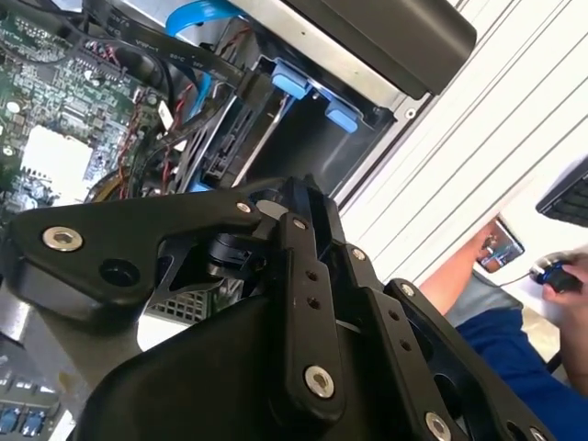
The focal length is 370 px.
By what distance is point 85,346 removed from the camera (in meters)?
0.066

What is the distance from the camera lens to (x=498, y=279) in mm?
670

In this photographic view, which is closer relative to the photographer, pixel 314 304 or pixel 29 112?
pixel 314 304

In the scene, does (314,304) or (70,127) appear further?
(70,127)

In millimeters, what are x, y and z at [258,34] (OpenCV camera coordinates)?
(-16, -86, 168)

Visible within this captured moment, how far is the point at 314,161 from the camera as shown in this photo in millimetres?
234

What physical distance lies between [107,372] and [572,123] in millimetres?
465

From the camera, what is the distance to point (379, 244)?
44.6 centimetres

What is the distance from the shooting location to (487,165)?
0.396 meters

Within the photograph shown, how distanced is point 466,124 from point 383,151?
0.230 m

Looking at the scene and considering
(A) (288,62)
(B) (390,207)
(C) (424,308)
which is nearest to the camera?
(C) (424,308)

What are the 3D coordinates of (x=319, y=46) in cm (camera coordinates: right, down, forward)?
(1.1, -6.8, 14.3)

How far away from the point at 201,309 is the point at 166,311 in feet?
0.085

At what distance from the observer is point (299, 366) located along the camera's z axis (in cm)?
6.6

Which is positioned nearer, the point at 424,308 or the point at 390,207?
the point at 424,308

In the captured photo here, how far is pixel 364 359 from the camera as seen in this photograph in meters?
0.084

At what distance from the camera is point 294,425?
61 mm

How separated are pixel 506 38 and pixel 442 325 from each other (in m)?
0.317

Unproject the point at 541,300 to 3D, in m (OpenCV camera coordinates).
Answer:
(0.494, 0.163, 0.715)

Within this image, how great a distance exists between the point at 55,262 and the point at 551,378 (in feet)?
2.813

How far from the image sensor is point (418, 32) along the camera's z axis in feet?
0.483

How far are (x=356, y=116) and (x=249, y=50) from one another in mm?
60

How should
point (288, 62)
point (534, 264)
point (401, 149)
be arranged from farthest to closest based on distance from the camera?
point (534, 264)
point (401, 149)
point (288, 62)
